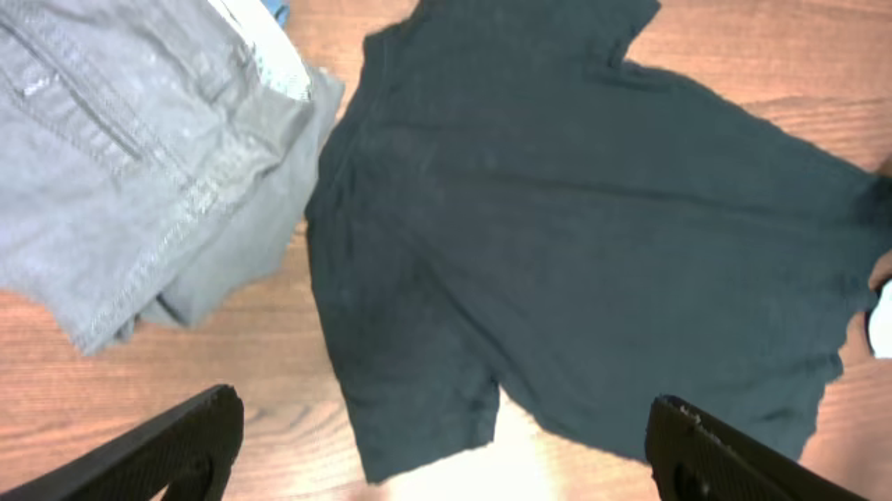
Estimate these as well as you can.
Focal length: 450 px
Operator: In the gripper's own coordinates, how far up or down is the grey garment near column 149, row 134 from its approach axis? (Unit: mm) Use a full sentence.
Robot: Aligning the fingers with the grey garment near column 149, row 134, as seen in the wrist camera, takes a vertical move of 15 mm up.
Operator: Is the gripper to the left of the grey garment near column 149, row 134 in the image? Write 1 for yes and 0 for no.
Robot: 0
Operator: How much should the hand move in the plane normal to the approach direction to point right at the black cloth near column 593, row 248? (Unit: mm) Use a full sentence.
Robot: The sideways and vertical offset from the gripper's axis to the black cloth near column 593, row 248 is 140 mm right and 117 mm down.
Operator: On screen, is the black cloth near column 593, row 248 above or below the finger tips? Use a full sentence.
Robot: The black cloth near column 593, row 248 appears above the finger tips in the photo.
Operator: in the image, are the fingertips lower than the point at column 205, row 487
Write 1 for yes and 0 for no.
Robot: 0.
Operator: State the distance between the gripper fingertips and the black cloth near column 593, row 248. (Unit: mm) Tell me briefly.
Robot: Distance from the fingertips to the black cloth: 369 mm.
